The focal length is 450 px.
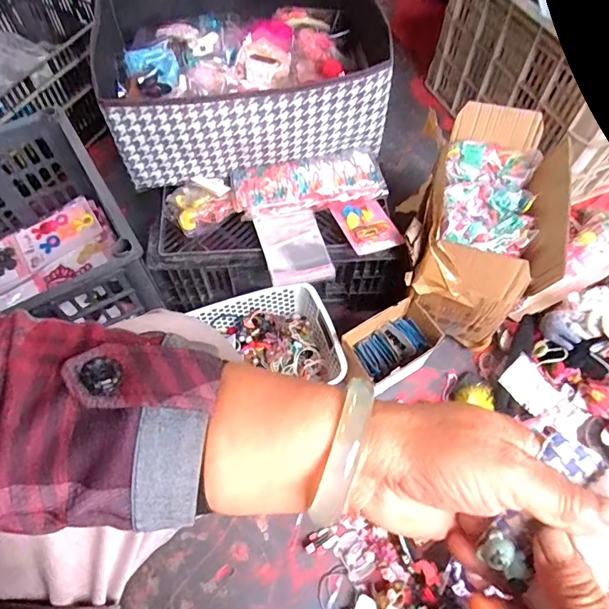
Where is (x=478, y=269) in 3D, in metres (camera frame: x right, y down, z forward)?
(0.238, -0.047, 0.617)

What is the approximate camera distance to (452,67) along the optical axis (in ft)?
3.475

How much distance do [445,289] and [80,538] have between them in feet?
1.749

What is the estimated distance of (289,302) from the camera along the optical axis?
2.633ft

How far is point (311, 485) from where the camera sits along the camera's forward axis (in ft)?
0.702

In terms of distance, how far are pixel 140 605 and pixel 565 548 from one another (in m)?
0.635

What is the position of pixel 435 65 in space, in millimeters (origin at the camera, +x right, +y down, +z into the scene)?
(317, -577, 1091)

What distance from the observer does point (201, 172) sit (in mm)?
713

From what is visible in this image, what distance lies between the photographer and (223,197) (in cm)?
68.4

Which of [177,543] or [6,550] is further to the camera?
[177,543]

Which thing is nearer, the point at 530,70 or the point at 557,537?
the point at 557,537

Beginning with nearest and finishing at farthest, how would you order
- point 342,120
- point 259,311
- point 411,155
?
point 342,120
point 259,311
point 411,155

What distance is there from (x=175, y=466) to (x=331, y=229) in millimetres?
560

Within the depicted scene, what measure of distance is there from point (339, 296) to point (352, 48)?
43.0 cm

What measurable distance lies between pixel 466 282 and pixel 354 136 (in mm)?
284

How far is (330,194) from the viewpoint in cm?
68.6

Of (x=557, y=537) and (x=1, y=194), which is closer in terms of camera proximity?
(x=557, y=537)

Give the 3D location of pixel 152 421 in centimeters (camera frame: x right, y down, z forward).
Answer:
(-6.9, 5.3, 20.3)

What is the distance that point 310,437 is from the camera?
209mm

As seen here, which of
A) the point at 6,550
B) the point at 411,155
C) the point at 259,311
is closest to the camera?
the point at 6,550

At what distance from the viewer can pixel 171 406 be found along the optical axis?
202mm

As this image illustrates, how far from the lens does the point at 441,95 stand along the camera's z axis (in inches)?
43.96

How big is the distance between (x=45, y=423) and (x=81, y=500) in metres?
0.039
